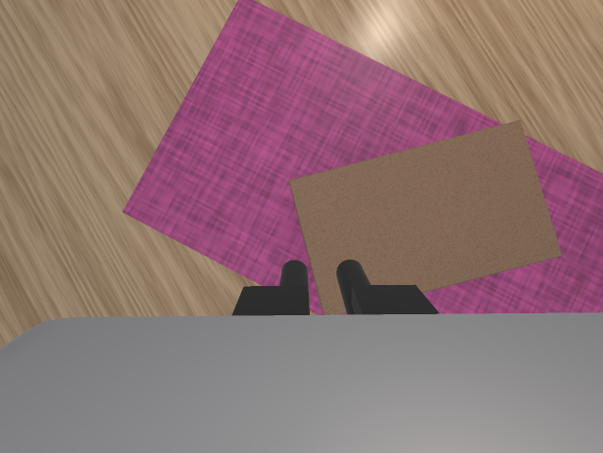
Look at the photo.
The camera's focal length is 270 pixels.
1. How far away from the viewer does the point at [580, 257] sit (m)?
It's about 0.284 m away.
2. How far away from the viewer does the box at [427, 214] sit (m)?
It's about 0.194 m away.
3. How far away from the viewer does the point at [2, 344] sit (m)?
It's about 0.285 m away.
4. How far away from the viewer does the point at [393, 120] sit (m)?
It's about 0.291 m away.
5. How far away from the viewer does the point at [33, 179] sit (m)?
It's about 0.293 m away.
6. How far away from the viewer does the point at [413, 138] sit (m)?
It's about 0.290 m away.
